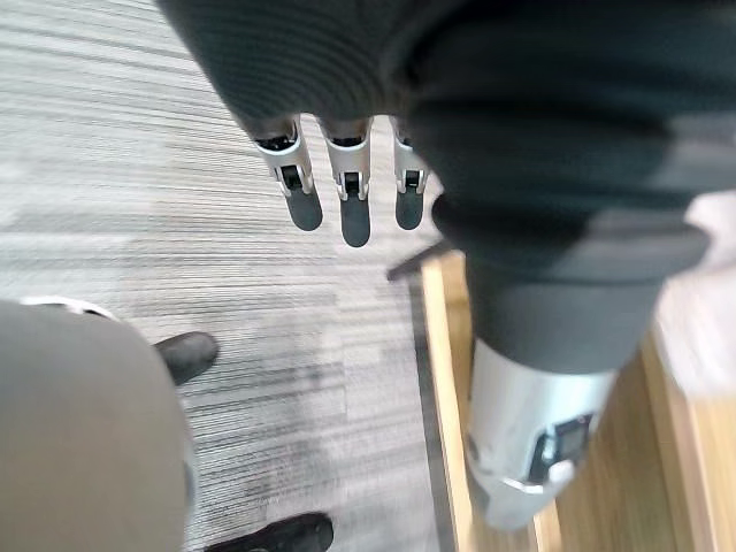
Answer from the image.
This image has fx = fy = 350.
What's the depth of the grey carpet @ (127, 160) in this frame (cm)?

50.1cm

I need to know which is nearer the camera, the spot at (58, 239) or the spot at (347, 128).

the spot at (347, 128)

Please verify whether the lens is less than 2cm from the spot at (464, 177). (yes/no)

no

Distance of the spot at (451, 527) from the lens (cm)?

60.2cm

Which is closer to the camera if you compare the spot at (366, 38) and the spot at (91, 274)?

the spot at (366, 38)

